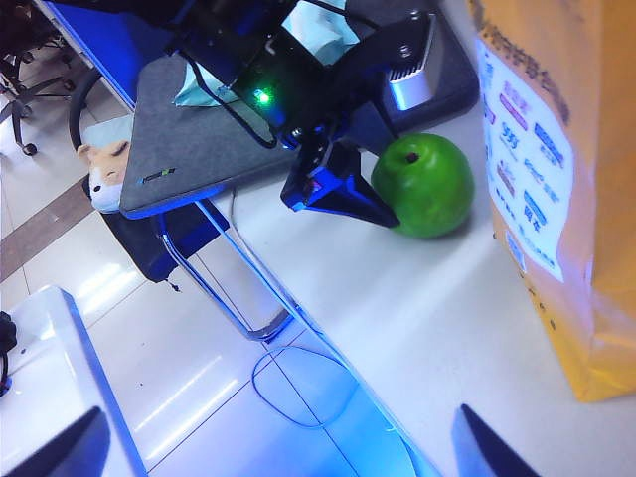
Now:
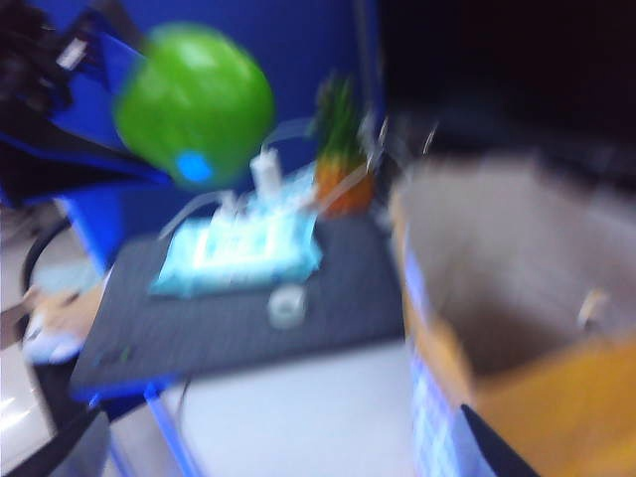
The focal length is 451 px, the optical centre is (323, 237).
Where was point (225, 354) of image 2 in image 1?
[266, 154]
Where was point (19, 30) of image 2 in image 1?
out of view
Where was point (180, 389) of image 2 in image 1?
[228, 200]
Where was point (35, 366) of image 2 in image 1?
[106, 213]
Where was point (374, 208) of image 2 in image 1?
out of view
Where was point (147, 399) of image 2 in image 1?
[219, 229]
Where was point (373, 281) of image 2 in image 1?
hidden
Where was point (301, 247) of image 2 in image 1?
[333, 24]
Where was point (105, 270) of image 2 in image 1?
[134, 102]
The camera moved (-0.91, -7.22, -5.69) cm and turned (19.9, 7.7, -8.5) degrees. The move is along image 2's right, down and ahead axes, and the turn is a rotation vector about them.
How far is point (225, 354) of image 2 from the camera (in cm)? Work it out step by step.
Same point in image 1: (266, 154)
Lens distortion: small
Corrected for the turn = (266, 154) rotated by (-19.9, -7.7, 8.5) degrees = (205, 299)
Parallax in y = 299 - 354 = -55 px
Pixels from centre = 299 - 237 = 62 px
Depth = (focal length * move down - pixels from centre * move ahead) / parallax = (451 * (-7.22) - 62 * (-5.69)) / (-55) = (-3256.22 - (-352.78)) / (-55) = -2903.44 / (-55) = 52.8 cm
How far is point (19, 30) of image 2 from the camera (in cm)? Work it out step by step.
Same point in image 1: out of view, so can't triangulate
Estimated depth: about 24.0 cm
